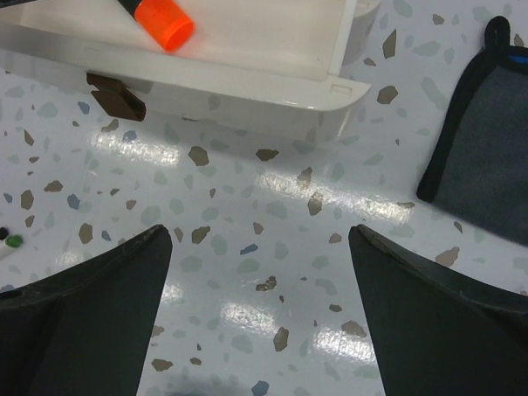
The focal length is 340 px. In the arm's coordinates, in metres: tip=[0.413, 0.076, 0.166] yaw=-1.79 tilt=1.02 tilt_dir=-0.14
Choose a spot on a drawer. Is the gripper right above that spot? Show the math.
Drawer: pixel (224, 83)
Going straight down, the gripper lands at: (283, 235)
Gap right in the picture ≈ -0.016 m
Gap up in the picture ≈ 0.068 m
Picture right, in the arm's axes = (cos(yaw), sin(yaw)) = (cos(-1.79), sin(-1.79)) = (-0.217, -0.976)
Picture up, in the arm's axes = (-sin(yaw), cos(yaw)) = (0.976, -0.217)
Move = gap right × picture right + gap up × picture up = -0.016 × (-0.217, -0.976) + 0.068 × (0.976, -0.217) = (0.070, 0.001) m
Goal = tip + move = (0.413, 0.076) + (0.070, 0.001) = (0.483, 0.077) m
Distance to move = √(0.070² + 0.001²) = 0.070 m
Lined up (within 0.02 m)? 0.070 ≥ 0.02, so no
